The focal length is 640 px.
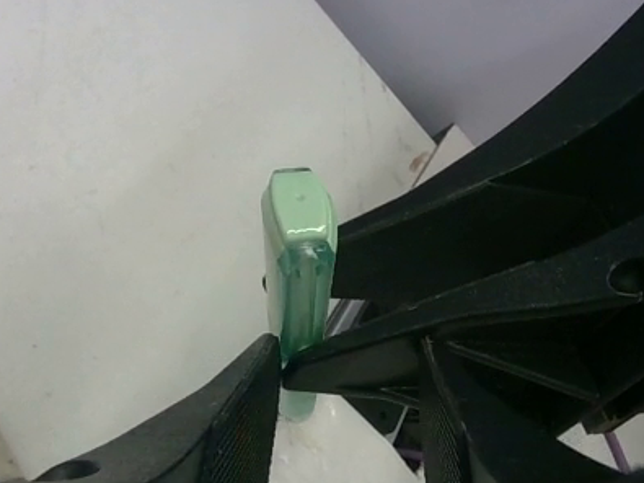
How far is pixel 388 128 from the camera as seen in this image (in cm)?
65.8

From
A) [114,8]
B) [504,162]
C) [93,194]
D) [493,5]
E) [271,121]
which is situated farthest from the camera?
[493,5]

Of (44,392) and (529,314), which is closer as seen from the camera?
(529,314)

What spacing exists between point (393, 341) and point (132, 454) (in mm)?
72

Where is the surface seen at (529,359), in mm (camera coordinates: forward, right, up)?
(154, 52, -30)

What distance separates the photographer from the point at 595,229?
17.0 cm

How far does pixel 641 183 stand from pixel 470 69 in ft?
1.837

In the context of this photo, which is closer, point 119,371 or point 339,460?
point 119,371

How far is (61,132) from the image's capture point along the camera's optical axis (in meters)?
0.419

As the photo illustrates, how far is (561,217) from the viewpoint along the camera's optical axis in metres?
0.171

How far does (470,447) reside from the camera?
0.265 ft

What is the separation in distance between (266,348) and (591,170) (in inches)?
3.68

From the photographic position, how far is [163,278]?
416 mm

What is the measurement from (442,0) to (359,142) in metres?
0.182

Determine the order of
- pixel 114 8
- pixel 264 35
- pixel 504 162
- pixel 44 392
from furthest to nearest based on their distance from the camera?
pixel 264 35, pixel 114 8, pixel 44 392, pixel 504 162

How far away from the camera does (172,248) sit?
431mm

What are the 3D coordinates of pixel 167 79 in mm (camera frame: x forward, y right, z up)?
(496, -116, 122)

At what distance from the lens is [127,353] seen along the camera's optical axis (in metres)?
0.379

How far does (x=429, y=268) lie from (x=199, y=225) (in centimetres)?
30.1

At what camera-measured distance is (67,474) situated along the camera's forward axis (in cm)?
7.6

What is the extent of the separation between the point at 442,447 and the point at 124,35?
46.3 centimetres

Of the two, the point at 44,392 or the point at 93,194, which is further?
the point at 93,194

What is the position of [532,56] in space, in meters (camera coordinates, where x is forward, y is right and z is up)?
(0.650, 0.218, 0.191)
